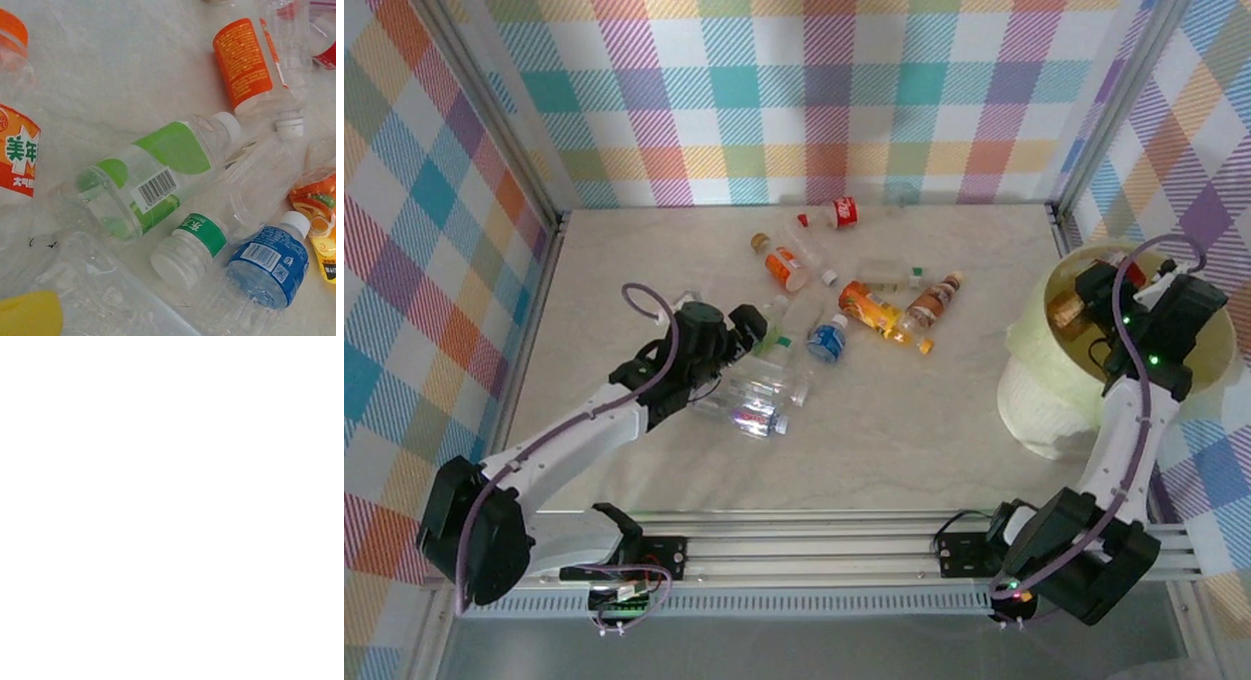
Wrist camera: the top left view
<question>From fingertips to the blue-label bottle located at [266, 264], what's the distance in millimeters? Number only.</question>
<answer>172</answer>
